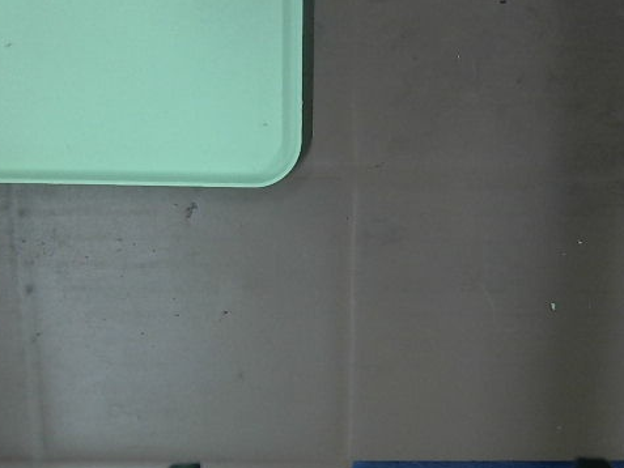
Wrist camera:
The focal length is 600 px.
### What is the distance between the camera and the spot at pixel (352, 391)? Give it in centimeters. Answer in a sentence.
The depth of the spot at pixel (352, 391) is 47.8 cm.

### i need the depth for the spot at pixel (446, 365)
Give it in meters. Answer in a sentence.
Seen from the camera, the spot at pixel (446, 365) lies at a depth of 0.472 m.

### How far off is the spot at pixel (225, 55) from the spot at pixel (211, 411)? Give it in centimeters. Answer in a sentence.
The segment joining the spot at pixel (211, 411) and the spot at pixel (225, 55) has a length of 27.4 cm.

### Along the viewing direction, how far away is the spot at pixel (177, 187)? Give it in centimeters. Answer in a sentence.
From the viewpoint of this photo, the spot at pixel (177, 187) is 45.6 cm away.

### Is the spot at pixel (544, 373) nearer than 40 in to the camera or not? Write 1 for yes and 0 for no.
1

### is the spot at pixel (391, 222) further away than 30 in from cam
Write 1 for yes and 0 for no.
0

